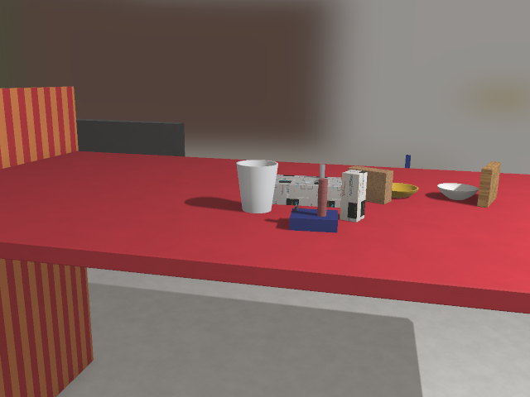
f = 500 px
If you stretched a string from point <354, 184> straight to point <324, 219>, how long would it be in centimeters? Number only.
9.9
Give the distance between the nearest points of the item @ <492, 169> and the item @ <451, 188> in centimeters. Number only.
0.9
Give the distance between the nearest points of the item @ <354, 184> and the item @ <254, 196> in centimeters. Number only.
12.5
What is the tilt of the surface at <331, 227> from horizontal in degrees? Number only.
90
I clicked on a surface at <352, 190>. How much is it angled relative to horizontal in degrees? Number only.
90
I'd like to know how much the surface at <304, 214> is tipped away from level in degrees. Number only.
1
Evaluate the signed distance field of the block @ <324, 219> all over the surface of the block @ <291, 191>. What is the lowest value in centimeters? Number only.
10.6
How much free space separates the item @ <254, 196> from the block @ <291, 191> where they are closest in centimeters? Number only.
1.8
